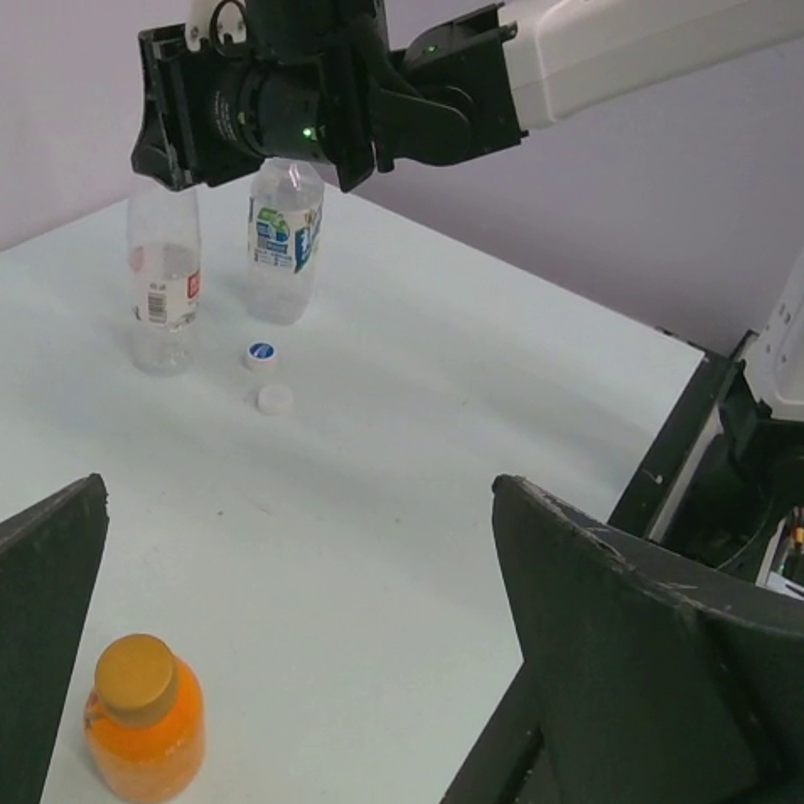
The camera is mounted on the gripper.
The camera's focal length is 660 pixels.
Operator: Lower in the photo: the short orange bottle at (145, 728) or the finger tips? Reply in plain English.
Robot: In the photo, the short orange bottle at (145, 728) appears lower than the finger tips.
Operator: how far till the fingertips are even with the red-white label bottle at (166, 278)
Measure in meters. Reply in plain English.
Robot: Measured along the approach axis, the fingertips are short of the red-white label bottle at (166, 278) by 0.363 meters.
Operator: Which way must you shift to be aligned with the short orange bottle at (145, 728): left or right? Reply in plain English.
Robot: With respect to the fingers, the short orange bottle at (145, 728) is located on the left.
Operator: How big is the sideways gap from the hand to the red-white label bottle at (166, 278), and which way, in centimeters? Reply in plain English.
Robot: The arm's lateral step to align the jaws with the red-white label bottle at (166, 278) is 11.6 centimeters left.
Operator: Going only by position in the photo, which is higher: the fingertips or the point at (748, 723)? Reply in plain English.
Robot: The fingertips are higher in the photo.
